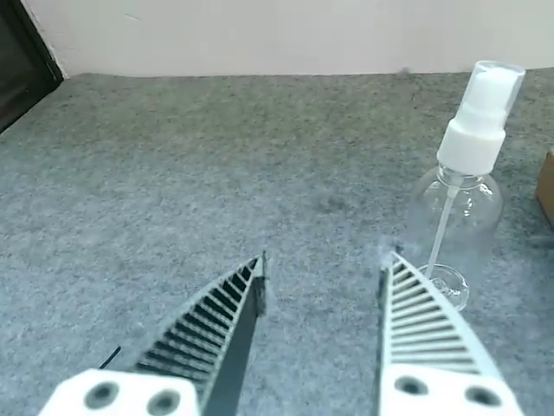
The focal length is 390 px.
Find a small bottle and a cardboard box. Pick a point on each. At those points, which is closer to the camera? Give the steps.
Small bottle: at (454, 210), depth ~ 17.9 cm
Cardboard box: at (545, 182), depth ~ 26.8 cm
Comparison: 17.9 < 26.8
Closer: small bottle
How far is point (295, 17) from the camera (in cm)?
42.0
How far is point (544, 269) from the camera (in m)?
0.242
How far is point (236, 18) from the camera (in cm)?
43.8
